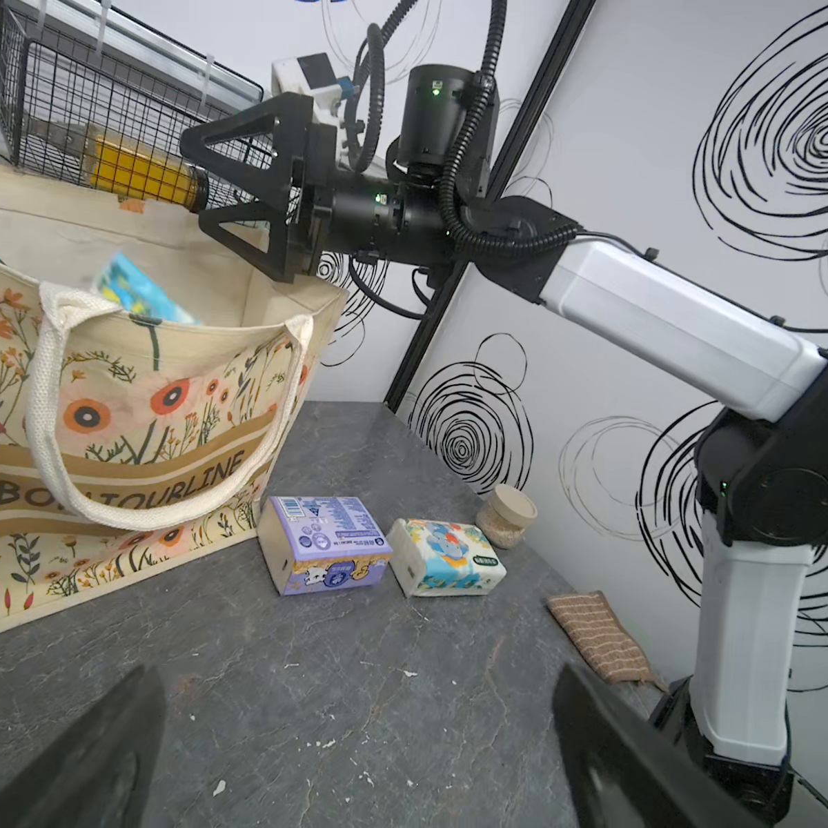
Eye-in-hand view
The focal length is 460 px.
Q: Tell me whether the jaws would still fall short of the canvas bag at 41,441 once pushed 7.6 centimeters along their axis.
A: Yes
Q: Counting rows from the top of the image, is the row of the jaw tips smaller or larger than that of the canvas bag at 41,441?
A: The row number is larger for the jaw tips.
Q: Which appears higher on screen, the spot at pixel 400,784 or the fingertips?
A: In the picture, the fingertips appear higher than the spot at pixel 400,784.
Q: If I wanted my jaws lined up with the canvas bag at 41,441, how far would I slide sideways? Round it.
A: Just about 17 centimeters to the left.
